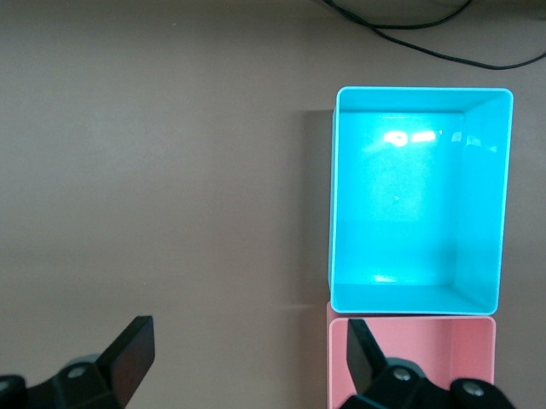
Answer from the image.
| point 441,20 depth (from camera) | 539 mm |
| depth to point 351,88 | 455 mm |
| point 305,72 to point 307,139 straight line | 110 mm |
| distance camera to point 3,229 | 581 mm |
| measured distance point 177,289 to point 441,20 | 639 mm |
